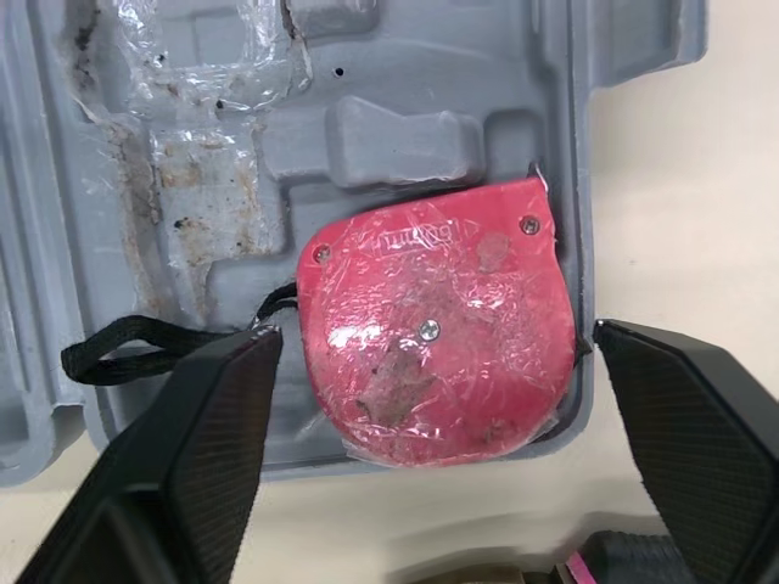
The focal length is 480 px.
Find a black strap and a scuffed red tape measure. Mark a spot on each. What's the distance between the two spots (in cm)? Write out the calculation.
Black strap: at (88, 364), depth: about 11.0 cm
Scuffed red tape measure: at (436, 319), depth: about 10.2 cm
Offset across the image: about 8.0 cm
Depth offset = 11.0 - 10.2 = 0.8 cm
Distance = sqrt(offset across the image^2 + depth offset^2) = sqrt(8.0^2 + 0.8^2) = 8.0 cm
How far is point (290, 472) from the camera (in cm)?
12.1
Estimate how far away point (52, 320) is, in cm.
11.8
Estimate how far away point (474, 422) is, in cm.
10.0
